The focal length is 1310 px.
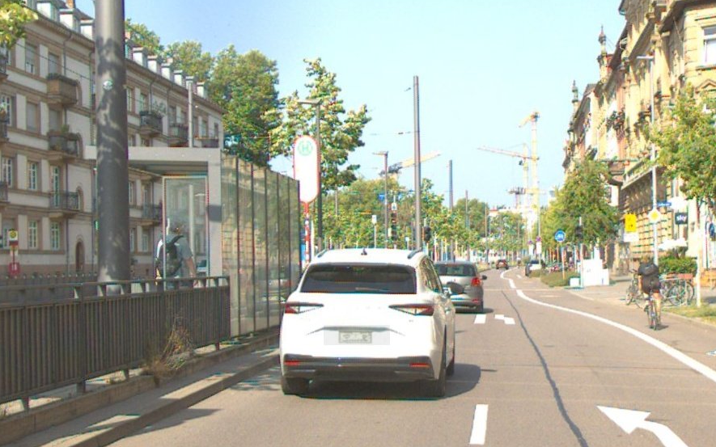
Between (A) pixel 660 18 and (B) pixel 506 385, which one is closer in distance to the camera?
(B) pixel 506 385

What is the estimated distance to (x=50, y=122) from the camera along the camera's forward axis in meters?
78.2

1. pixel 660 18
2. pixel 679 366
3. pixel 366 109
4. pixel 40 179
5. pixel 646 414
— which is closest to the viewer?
pixel 646 414

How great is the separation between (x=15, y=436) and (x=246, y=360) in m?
7.89

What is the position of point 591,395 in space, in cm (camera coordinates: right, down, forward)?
(267, 188, 1477)

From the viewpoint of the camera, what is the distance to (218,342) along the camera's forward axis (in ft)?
58.0

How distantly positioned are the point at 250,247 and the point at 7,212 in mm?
53279

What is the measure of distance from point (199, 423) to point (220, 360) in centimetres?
507

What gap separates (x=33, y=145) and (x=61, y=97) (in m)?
3.83

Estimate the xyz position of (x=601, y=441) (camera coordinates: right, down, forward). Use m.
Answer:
(2.08, 1.78, 11.01)

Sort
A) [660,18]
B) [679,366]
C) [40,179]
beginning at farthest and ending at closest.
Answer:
[40,179]
[660,18]
[679,366]

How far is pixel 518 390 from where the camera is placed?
15204mm

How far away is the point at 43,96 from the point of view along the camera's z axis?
76904 millimetres

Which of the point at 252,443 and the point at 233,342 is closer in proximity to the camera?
the point at 252,443

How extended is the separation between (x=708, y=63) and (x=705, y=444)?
177 feet

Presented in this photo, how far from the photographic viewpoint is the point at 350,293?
13.4 metres

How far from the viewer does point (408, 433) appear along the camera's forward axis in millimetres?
11548

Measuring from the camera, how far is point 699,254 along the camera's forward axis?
62.3 metres

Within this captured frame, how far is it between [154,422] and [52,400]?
0.96 metres

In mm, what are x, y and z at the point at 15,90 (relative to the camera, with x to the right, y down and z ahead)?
(-18616, -6902, 72950)

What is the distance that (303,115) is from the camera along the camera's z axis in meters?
31.5

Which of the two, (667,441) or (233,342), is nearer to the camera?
(667,441)

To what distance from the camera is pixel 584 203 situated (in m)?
77.2
